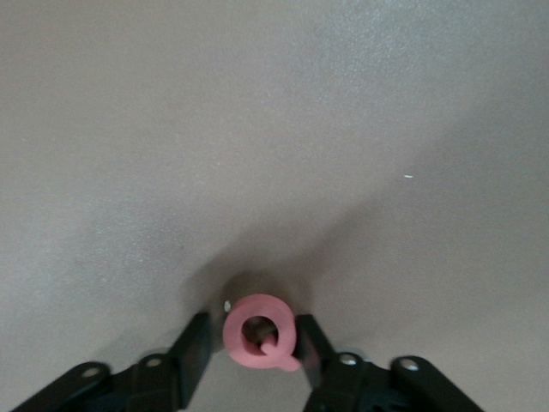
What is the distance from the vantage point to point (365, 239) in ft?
0.481

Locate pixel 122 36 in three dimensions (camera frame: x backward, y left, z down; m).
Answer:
(-0.138, 0.065, -0.072)

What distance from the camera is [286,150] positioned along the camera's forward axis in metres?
0.142

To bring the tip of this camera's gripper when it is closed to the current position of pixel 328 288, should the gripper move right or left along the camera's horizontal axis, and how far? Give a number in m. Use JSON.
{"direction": "right", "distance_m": 0.034}

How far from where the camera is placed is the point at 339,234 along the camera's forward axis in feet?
0.481

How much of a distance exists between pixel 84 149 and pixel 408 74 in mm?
143

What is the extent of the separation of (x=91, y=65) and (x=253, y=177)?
0.084m

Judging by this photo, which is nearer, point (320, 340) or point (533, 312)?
point (320, 340)

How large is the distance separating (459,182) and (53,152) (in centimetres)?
17.8

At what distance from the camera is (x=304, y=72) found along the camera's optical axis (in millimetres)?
137

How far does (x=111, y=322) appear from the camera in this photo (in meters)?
0.158

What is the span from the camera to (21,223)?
0.152m

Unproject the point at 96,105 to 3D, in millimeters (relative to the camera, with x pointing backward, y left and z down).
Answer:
(-143, 78, -44)

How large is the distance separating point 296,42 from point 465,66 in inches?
2.74

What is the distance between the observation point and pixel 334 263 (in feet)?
0.488

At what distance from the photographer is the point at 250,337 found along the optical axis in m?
0.147

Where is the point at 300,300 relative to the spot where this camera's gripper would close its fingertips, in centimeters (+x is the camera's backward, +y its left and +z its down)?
(1.2, -2.2, -1.7)

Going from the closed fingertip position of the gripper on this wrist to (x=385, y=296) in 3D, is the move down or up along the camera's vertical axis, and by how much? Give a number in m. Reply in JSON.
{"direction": "up", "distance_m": 0.019}

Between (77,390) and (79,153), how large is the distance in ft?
0.317

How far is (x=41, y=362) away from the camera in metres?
0.163

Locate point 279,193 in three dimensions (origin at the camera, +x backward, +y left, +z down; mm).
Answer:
(-145, -1, -6)

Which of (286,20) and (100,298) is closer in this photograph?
(286,20)

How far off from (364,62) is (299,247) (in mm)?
83

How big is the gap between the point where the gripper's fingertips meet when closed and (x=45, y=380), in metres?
0.108
